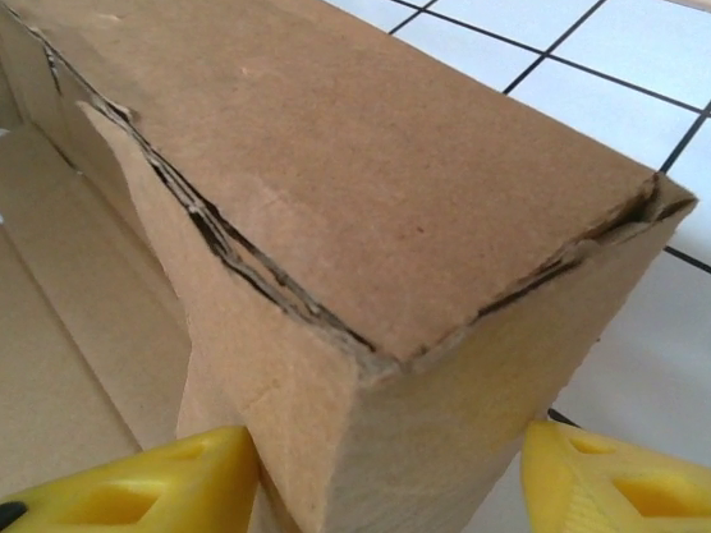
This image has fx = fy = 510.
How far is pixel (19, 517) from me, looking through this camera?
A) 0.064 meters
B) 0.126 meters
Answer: A)
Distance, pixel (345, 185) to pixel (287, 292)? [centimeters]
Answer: 2.0 centimeters.
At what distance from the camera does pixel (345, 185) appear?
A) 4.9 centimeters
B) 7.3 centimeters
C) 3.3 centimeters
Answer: B)
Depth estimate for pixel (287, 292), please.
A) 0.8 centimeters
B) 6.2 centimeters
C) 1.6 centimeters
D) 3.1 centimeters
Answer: B)
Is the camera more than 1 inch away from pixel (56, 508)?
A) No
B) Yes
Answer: B)
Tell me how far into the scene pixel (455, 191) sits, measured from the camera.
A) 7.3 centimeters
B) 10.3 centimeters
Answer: A)
